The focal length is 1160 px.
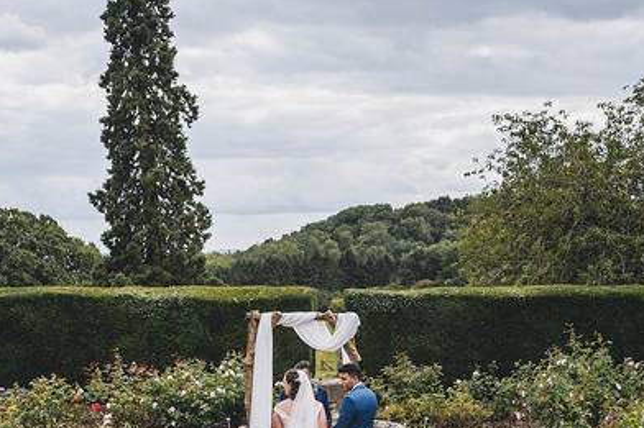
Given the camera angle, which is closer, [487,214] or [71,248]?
[487,214]

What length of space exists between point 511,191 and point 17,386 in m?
13.0

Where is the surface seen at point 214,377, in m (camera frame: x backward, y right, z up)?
(-18.26, -1.71, -2.60)

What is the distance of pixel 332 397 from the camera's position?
16001 mm

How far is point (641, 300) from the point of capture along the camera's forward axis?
20.7m

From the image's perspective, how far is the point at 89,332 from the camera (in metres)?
21.5

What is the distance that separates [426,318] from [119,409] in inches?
237

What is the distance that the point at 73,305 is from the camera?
21470mm

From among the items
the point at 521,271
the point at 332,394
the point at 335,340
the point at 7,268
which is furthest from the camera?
the point at 7,268

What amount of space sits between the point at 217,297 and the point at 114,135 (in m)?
12.2

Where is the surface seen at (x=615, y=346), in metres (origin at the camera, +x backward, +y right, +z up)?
(-20.81, 5.27, -2.40)

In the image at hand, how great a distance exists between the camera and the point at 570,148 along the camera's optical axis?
26580 millimetres

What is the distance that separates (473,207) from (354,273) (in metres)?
17.8

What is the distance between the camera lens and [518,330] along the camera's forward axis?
825 inches

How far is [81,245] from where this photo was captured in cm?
4296

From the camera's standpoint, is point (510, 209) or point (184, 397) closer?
point (184, 397)

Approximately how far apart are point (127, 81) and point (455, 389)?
16378mm

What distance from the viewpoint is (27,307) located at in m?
21.5

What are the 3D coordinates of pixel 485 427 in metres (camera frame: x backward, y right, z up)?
(-17.67, 2.50, -3.27)

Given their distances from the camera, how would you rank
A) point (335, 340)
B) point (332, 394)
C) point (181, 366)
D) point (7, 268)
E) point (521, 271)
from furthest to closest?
point (7, 268), point (521, 271), point (181, 366), point (332, 394), point (335, 340)

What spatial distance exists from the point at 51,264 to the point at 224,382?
77.8ft

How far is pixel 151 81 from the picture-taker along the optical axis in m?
32.2

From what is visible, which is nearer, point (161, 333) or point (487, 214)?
point (161, 333)
